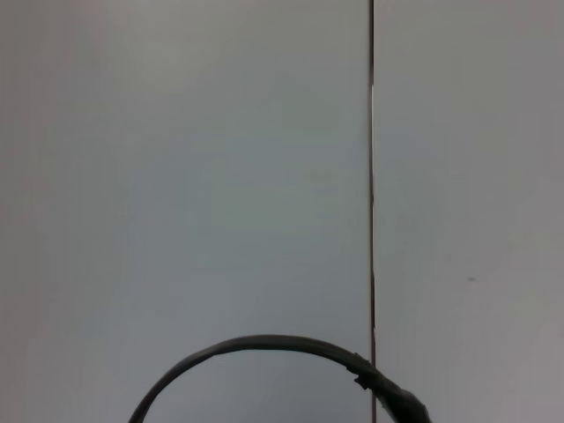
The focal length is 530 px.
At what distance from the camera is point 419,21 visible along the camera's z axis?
454mm

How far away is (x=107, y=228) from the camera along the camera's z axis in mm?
498

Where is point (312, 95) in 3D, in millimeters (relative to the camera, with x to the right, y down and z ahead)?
(21, -102, 466)

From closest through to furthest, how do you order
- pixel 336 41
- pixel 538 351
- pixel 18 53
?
1. pixel 538 351
2. pixel 336 41
3. pixel 18 53

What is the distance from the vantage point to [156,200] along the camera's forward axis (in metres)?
0.489

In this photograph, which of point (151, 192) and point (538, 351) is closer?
point (538, 351)

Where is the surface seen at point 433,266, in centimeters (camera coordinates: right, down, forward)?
(11.7, 4.3, 43.1)

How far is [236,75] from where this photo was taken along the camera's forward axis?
482mm

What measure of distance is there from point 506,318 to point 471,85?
188 millimetres

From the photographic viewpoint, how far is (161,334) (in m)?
0.478

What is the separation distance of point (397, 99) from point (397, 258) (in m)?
0.134

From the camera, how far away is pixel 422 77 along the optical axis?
17.61 inches

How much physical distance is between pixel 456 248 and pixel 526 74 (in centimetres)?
15.0

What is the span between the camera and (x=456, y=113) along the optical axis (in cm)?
43.8

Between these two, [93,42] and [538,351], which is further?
[93,42]

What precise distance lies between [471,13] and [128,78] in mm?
310

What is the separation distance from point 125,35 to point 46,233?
202 mm

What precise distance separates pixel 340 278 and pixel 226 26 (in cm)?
24.9

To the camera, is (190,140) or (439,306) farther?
(190,140)

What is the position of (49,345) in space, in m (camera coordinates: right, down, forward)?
(-0.222, 0.124, 0.503)

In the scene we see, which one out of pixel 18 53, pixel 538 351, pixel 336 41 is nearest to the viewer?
pixel 538 351

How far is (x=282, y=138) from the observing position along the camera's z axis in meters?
0.468

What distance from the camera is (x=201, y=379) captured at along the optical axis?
0.466 metres
